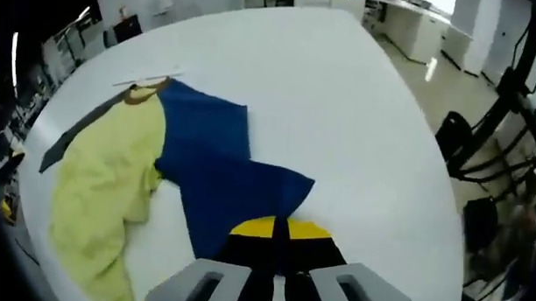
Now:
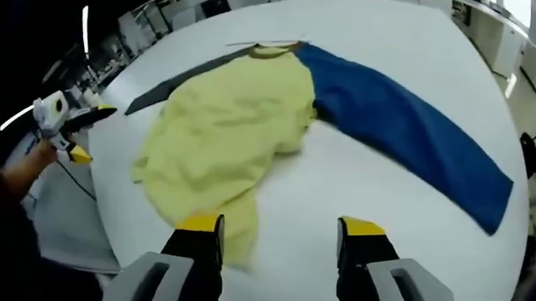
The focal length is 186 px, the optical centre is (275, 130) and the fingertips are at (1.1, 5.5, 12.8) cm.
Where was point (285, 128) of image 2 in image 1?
[132, 195]
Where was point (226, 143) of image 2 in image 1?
[97, 211]
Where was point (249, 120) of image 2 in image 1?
[111, 184]
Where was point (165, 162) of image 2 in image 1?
[63, 231]
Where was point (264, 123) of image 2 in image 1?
[119, 189]
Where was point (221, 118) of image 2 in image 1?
[94, 182]
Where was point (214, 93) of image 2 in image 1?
[92, 151]
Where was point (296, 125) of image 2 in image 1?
[139, 191]
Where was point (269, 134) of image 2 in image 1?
[122, 202]
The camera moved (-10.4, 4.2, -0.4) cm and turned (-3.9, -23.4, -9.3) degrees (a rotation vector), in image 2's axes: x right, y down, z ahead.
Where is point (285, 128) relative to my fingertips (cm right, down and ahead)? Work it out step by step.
In image 1: (132, 195)
Lens distortion: too large to triangulate
Depth by eye ≈ 21.0 cm
Right of the camera = (x − centre x) × depth / focal length = (285 − 275) × 21.0 / 186 = 1.1 cm
Down from the camera = (y − centre y) × depth / focal length = (128 − 130) × 21.0 / 186 = -0.2 cm
Offset = (right, down, depth) − fingertips = (1.1, -0.2, 21.0) − (1.1, 5.5, 12.8) = (0.0, -5.7, 8.2) cm
If I closed now, would that point be between the fingertips? no
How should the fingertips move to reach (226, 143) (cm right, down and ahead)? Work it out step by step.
In image 1: (97, 211)
Lens distortion: too large to triangulate
Depth by eye ≈ 22.6 cm
Right of the camera ≈ -6.2 cm
Down from the camera ≈ 1.7 cm
Offset = (right, down, depth) − fingertips = (-6.2, 1.7, 22.6) − (1.1, 5.5, 12.8) = (-7.3, -3.8, 9.8) cm
If I closed now, would that point be between the fingertips? no
